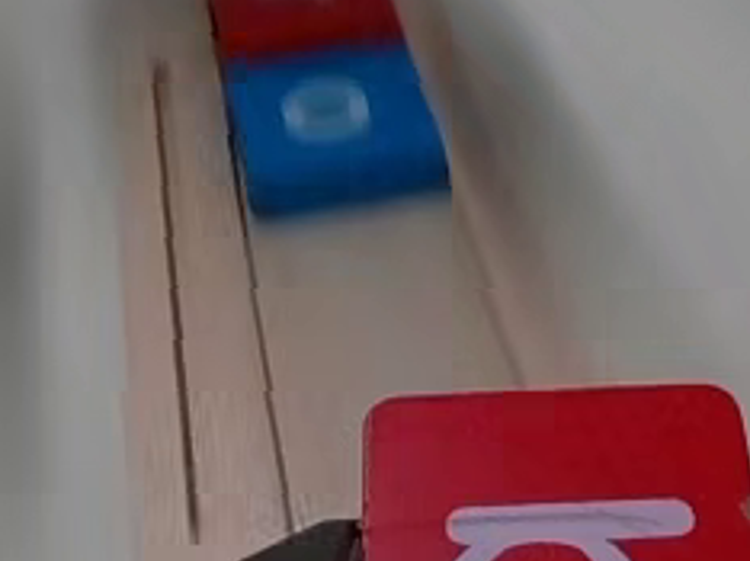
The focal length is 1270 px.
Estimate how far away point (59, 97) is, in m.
0.231
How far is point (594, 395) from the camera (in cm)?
10.8
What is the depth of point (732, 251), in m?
0.206
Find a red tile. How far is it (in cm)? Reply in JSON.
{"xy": [568, 556], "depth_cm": 9.6}
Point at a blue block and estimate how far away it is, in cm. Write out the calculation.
Location: (334, 129)
Edges: (237, 143), (430, 112)
Apparent size = √((430 − 237)² + (143 − 112)²) = 195 px
Real size ≈ 3.1 cm
Depth = focal length × real size / apparent size = 1270 × 3.1 / 195 = 20.2 cm
